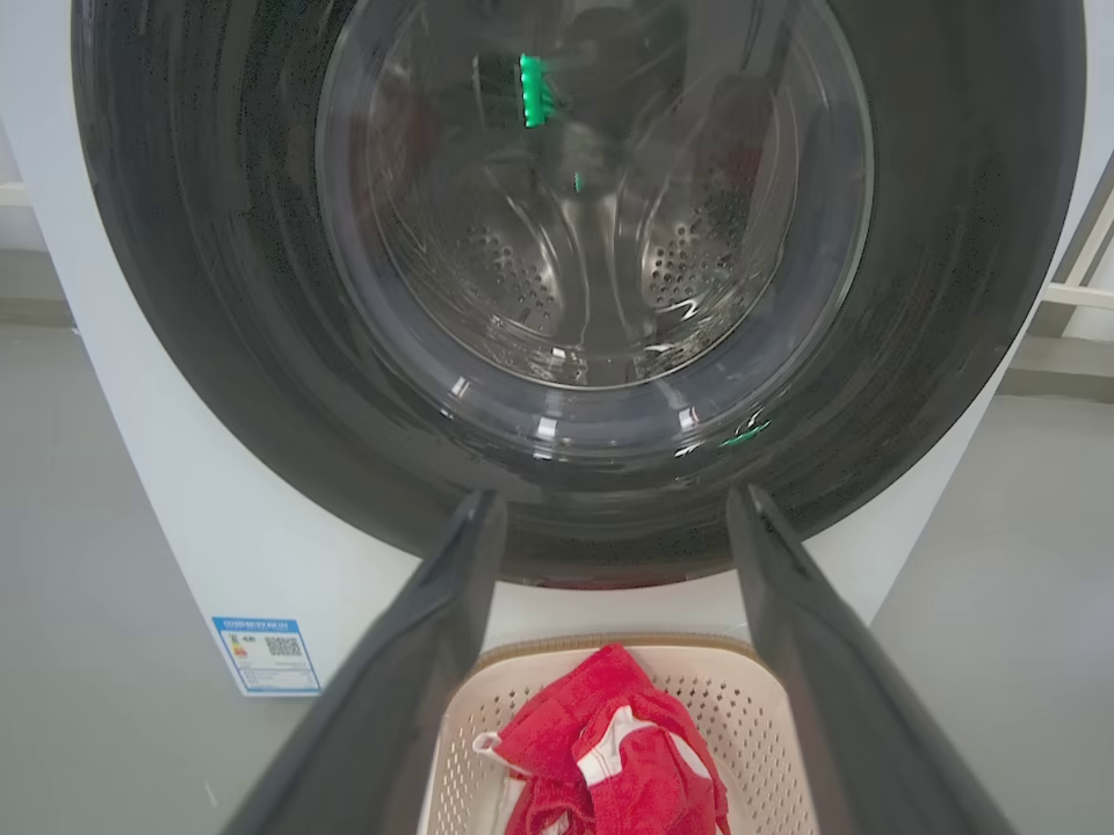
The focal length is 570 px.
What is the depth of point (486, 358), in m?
0.383
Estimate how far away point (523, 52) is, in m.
0.287
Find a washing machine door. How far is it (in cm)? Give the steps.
Location: (937, 256)
Edges: (135, 294), (1036, 294)
Apparent span = 1036 - 135 = 901 px
Real span ~ 47.3 cm
Distance from the camera = focal length * real span / apparent span = 570 * 47.3 / 901 = 29.9 cm
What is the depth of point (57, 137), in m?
0.265
